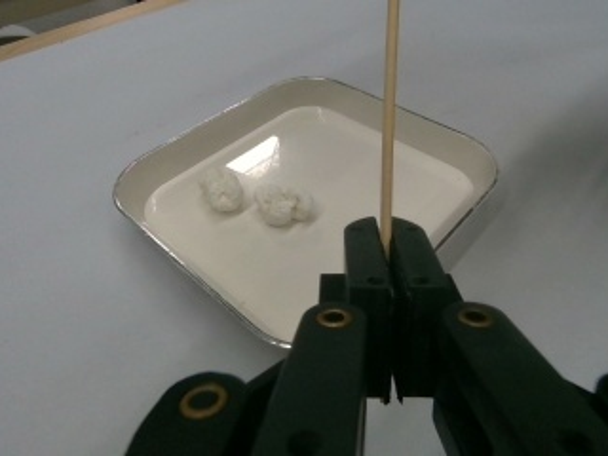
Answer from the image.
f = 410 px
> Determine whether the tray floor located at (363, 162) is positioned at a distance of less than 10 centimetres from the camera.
No.
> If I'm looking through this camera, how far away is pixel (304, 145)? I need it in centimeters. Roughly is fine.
Approx. 25 centimetres.
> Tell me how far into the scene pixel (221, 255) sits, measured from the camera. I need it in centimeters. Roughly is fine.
Approx. 19 centimetres.
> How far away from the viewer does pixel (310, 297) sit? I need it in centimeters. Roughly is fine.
Approx. 17 centimetres.
